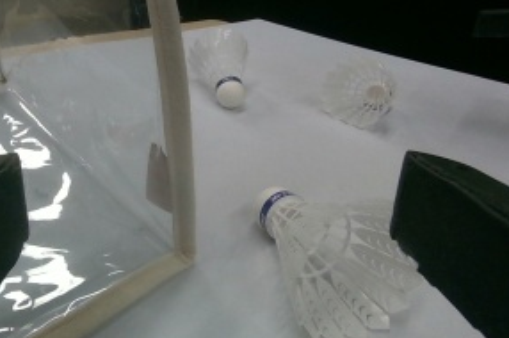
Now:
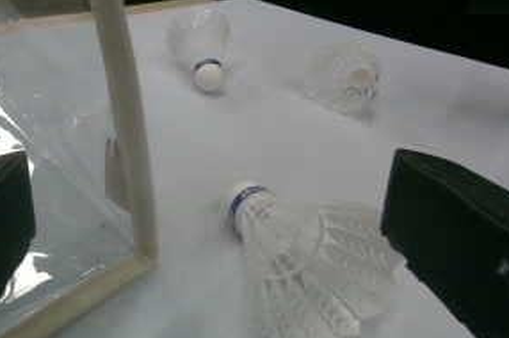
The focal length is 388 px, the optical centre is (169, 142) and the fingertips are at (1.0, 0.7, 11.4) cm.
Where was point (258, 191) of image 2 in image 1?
[287, 195]
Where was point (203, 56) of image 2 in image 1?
[224, 73]
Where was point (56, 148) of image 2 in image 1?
[94, 156]
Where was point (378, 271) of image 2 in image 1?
[404, 268]
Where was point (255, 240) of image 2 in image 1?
[288, 238]
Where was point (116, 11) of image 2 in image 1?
[173, 27]
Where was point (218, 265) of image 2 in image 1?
[251, 265]
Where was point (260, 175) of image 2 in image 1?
[285, 183]
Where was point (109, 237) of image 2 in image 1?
[146, 239]
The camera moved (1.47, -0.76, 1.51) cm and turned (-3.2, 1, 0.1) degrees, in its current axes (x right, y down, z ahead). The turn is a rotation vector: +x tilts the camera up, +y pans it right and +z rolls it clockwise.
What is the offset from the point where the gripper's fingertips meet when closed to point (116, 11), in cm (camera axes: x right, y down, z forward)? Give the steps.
Same point in image 1: (173, 27)
Lens distortion: small
With the camera's turn undone = (173, 27) rotated by (3.2, -1, -0.1) degrees = (166, 3)
Parallax in x = 166 - 116 = 50 px
Pixels from centre = 166 - 169 = -3 px
Depth = (focal length * move right - pixels from centre * move ahead) / parallax = (388 * 1.47 - (-3) * 1.51) / 50 = (570.36 - (-4.53)) / 50 = 574.89 / 50 = 11.5 cm
Right of the camera = (x - centre x) * depth / focal length = (116 - 169) * 11.5 / 388 = -1.6 cm
Down from the camera = (y - centre y) * depth / focal length = (11 - 142) * 11.5 / 388 = -3.9 cm
From the fingertips = (right, down, depth) - fingertips = (-1.6, -3.9, 11.5) - (1.0, 0.7, 11.4) = (-2.6, -4.6, 0.1) cm
Would closing now pinch that exact spot? no
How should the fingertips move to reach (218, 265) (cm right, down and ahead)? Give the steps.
Same point in image 1: (251, 265)
Lens distortion: small
With the camera's turn undone = (251, 265) rotated by (3.2, -1, -0.1) degrees = (243, 241)
Parallax in x = 243 - 218 = 25 px
Pixels from centre = 243 - 169 = 74 px
Depth = (focal length * move right - pixels from centre * move ahead) / parallax = (388 * 1.47 - 74 * 1.51) / 25 = (570.36 - 111.74) / 25 = 458.62 / 25 = 18.3 cm
Right of the camera = (x - centre x) * depth / focal length = (218 - 169) * 18.3 / 388 = 2.3 cm
Down from the camera = (y - centre y) * depth / focal length = (265 - 142) * 18.3 / 388 = 5.8 cm
From the fingertips = (right, down, depth) - fingertips = (2.3, 5.8, 18.3) - (1.0, 0.7, 11.4) = (1.3, 5.1, 6.9) cm
Would closing now pinch that exact spot? no
